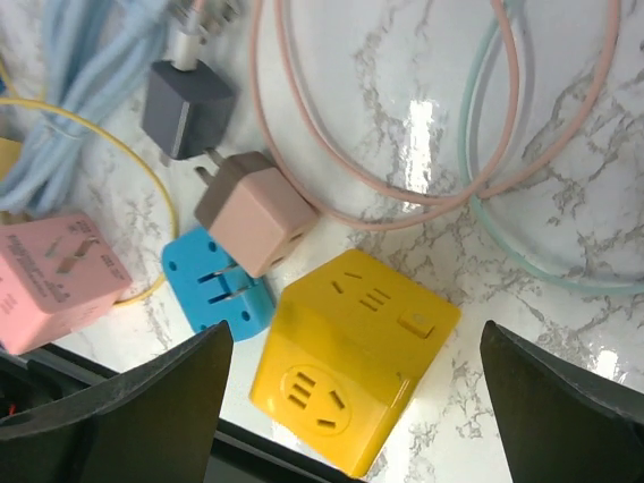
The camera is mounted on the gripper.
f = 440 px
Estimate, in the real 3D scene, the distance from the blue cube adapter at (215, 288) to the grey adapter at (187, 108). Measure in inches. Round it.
~4 inches

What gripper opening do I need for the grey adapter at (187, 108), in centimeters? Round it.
~4 centimeters

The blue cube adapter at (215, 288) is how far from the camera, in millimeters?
~237 millimeters

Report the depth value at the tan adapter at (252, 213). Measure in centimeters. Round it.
~19 centimeters

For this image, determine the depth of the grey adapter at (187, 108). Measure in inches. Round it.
~7 inches

